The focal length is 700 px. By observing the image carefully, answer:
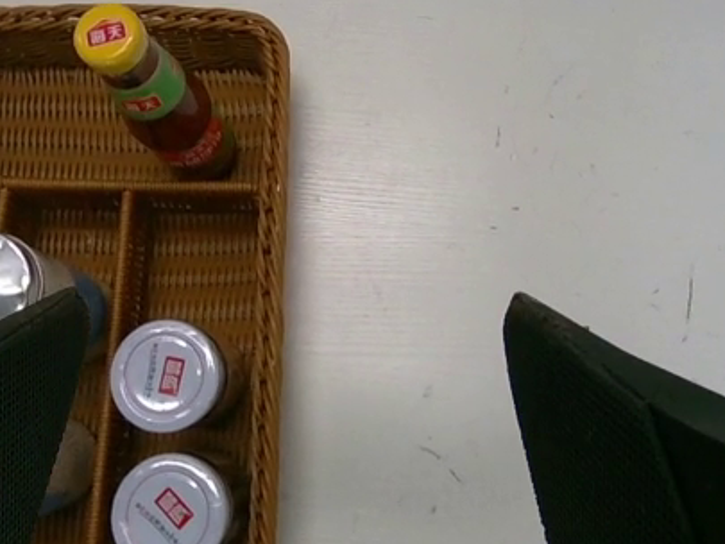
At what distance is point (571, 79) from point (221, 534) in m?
0.398

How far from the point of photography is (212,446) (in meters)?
0.471

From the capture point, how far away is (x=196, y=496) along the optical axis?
1.219 ft

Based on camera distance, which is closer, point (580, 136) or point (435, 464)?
point (435, 464)

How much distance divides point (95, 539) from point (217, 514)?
0.092m

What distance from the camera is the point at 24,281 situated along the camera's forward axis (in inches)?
13.28

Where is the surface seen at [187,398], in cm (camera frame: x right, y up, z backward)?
(-9.6, -6.8, -38.2)

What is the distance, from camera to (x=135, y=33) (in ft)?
1.044

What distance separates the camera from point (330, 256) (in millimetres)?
502

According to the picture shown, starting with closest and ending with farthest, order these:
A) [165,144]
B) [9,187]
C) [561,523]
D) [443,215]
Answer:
[561,523], [165,144], [9,187], [443,215]

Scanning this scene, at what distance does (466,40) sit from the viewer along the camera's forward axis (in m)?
0.533

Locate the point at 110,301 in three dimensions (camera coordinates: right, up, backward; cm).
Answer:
(-16.6, -1.9, -45.5)

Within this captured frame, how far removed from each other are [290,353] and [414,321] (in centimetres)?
8.9

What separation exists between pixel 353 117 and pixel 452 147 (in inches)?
3.01

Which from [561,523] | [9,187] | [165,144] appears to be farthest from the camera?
[9,187]

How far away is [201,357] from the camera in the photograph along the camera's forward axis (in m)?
0.386

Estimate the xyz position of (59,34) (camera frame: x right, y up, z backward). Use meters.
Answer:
(-0.216, 0.169, -0.479)

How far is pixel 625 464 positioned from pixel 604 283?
1.412 feet

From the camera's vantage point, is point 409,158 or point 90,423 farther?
point 409,158

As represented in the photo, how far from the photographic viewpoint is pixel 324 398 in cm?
48.5

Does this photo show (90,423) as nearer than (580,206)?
Yes

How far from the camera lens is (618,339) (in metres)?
0.494

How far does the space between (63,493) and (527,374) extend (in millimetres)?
370
